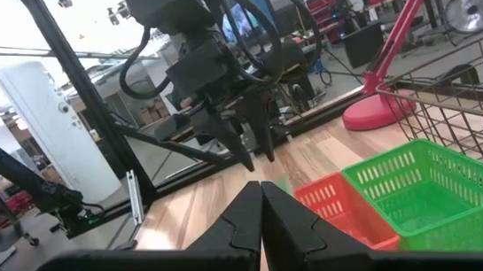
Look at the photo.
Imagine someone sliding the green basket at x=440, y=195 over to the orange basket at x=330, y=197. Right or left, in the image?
Left
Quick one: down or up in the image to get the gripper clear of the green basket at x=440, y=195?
Up
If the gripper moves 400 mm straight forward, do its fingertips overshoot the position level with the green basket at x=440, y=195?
Yes
